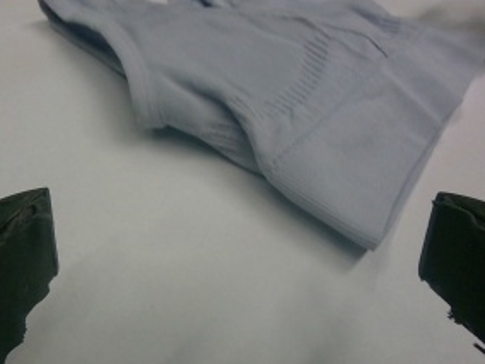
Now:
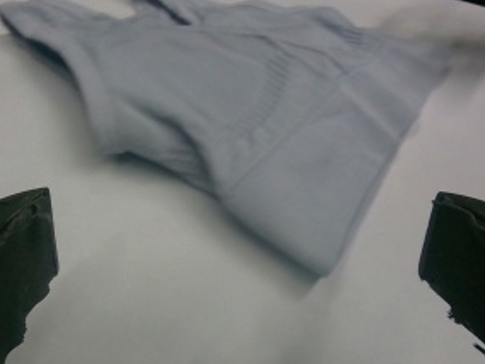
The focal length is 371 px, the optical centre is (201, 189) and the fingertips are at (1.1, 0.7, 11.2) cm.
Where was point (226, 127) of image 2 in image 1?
[266, 103]
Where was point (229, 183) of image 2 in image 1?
[272, 156]
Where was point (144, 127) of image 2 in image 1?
[185, 100]
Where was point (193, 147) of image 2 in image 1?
[235, 121]
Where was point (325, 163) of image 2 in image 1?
[367, 142]
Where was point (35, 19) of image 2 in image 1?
[74, 3]
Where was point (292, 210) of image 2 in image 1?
[337, 185]
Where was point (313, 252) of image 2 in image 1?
[359, 225]
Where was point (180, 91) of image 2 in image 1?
[219, 68]
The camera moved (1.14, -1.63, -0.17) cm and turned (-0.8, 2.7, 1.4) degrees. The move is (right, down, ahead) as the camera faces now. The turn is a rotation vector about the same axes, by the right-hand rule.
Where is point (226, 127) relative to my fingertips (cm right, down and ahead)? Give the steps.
In image 1: (266, 103)
Lens distortion: small
With the camera's turn undone = (266, 103) rotated by (0.8, -2.7, -1.4) degrees = (246, 97)
Parallax in y = 97 - 127 = -30 px
Pixels from centre = 97 - 189 = -92 px
Depth = (focal length * move down - pixels from centre * move ahead) / parallax = (371 * (-1.63) - (-92) * (-0.17)) / (-30) = (-604.73 - 15.64) / (-30) = -620.37 / (-30) = 20.7 cm
Right of the camera = (x - centre x) * depth / focal length = (226 - 201) * 20.7 / 371 = 1.4 cm
Down from the camera = (y - centre y) * depth / focal length = (127 - 189) * 20.7 / 371 = -3.5 cm
Offset = (right, down, depth) - fingertips = (1.4, -3.5, 20.7) - (1.1, 0.7, 11.2) = (0.3, -4.2, 9.5) cm
Between the fingers? no
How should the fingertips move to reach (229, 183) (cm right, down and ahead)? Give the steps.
In image 1: (272, 156)
Lens distortion: small
With the camera's turn undone = (272, 156) rotated by (0.8, -2.7, -1.4) degrees = (253, 150)
Parallax in y = 150 - 183 = -33 px
Pixels from centre = 150 - 189 = -39 px
Depth = (focal length * move down - pixels from centre * move ahead) / parallax = (371 * (-1.63) - (-39) * (-0.17)) / (-33) = (-604.73 - 6.63) / (-33) = -611.36 / (-33) = 18.5 cm
Right of the camera = (x - centre x) * depth / focal length = (229 - 201) * 18.5 / 371 = 1.4 cm
Down from the camera = (y - centre y) * depth / focal length = (183 - 189) * 18.5 / 371 = -0.3 cm
Offset = (right, down, depth) - fingertips = (1.4, -0.3, 18.5) - (1.1, 0.7, 11.2) = (0.3, -1.0, 7.3) cm
Between the fingers? no
